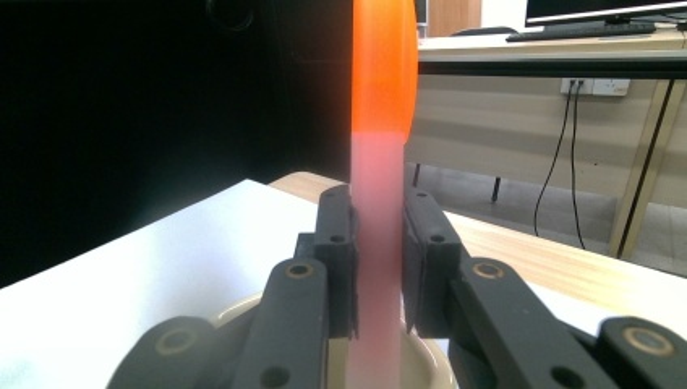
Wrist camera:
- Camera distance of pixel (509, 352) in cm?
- 4.9 cm
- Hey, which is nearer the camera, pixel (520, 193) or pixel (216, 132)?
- Pixel (216, 132)
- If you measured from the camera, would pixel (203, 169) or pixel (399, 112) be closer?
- Pixel (399, 112)
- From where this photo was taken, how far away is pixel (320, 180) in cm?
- 56.6 cm
